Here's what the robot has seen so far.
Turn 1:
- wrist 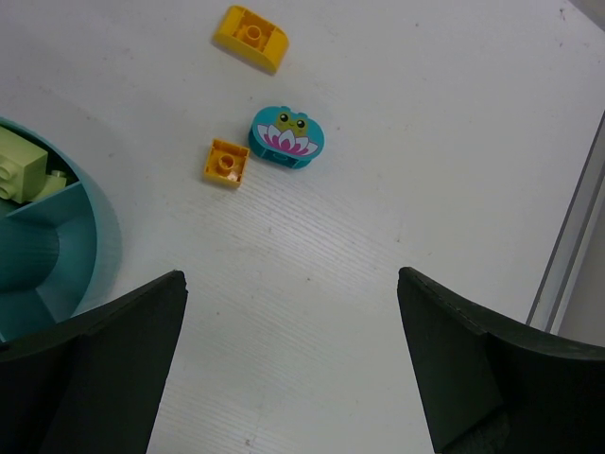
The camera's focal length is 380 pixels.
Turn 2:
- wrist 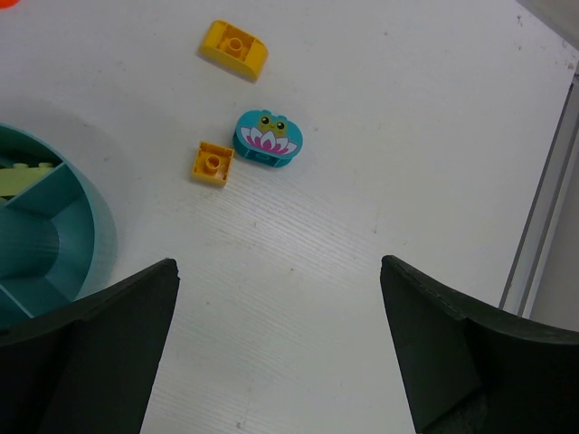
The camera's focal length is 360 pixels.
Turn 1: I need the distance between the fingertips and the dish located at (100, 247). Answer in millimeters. 130
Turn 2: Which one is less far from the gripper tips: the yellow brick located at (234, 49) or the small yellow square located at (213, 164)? small yellow square
